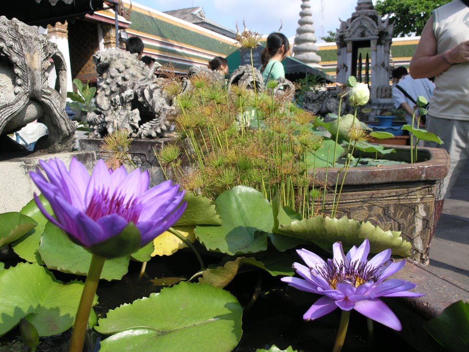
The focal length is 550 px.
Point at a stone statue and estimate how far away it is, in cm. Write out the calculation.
Position in the image: (128, 96)
Endpoints: (106, 51), (147, 137)
Size in the image = sqrt((147 - 106)^2 + (137 - 51)^2) = 95 px
Real size: about 51.0 cm
Distance = focal length * real size / size in the image = 550 * 51.0 / 95 = 295.3 cm
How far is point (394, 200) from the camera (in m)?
2.196
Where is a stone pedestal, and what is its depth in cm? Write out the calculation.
Position in the image: (135, 153)
Endpoints: (78, 141), (157, 160)
Size in the image = sqrt((157 - 78)^2 + (160 - 141)^2) = 81 px
Real size: about 39.6 cm
Distance = focal length * real size / size in the image = 550 * 39.6 / 81 = 268.9 cm
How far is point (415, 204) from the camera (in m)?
2.219
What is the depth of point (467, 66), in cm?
243.0
